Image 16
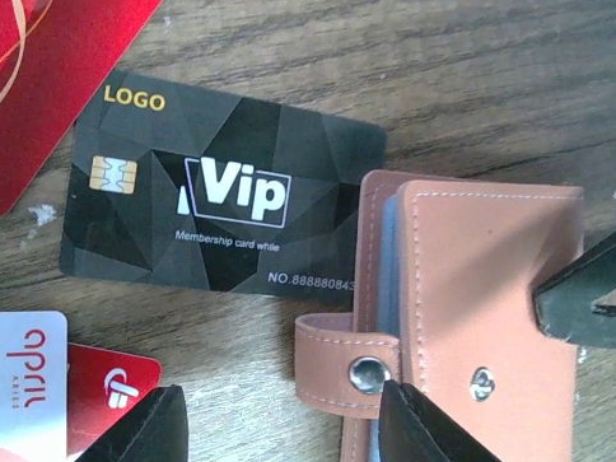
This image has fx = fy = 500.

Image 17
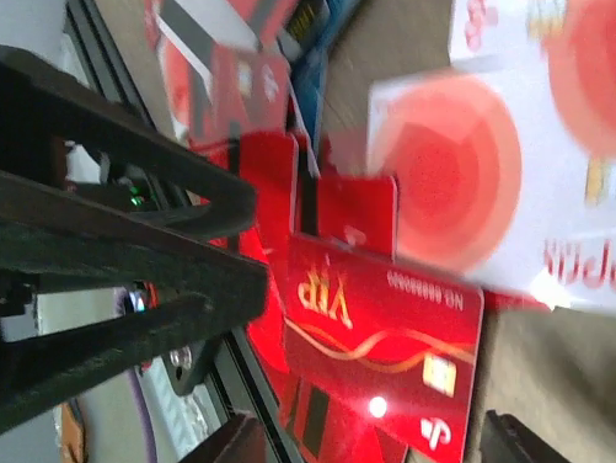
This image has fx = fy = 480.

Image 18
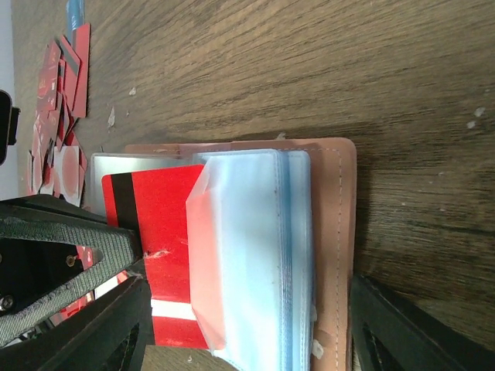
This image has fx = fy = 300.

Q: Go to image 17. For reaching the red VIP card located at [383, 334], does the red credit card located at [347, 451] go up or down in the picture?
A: up
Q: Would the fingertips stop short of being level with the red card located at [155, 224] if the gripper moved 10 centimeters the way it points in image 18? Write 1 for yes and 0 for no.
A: 0
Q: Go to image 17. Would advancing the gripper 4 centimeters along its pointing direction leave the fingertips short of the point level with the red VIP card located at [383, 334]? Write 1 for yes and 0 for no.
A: 1
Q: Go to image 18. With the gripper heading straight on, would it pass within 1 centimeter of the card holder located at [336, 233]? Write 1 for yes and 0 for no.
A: 0
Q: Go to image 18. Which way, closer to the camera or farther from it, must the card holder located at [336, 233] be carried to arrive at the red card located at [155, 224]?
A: farther
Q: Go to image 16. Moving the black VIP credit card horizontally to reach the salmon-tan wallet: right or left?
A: right
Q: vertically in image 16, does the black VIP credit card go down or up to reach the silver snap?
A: down
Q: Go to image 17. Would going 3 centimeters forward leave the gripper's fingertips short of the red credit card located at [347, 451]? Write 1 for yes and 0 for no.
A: 1
